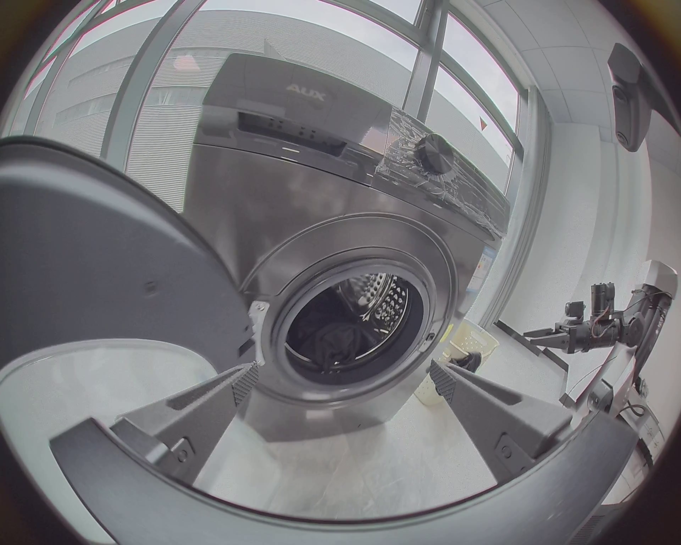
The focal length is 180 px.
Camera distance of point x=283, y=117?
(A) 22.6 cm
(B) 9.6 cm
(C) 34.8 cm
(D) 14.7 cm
D
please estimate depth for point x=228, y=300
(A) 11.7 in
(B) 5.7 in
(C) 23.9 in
B
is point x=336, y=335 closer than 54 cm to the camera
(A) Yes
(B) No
A
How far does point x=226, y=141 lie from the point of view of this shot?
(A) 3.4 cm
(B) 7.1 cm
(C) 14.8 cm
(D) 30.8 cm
C
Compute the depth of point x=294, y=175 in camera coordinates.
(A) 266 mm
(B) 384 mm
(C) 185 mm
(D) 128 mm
C
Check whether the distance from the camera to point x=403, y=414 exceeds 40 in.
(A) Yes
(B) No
B
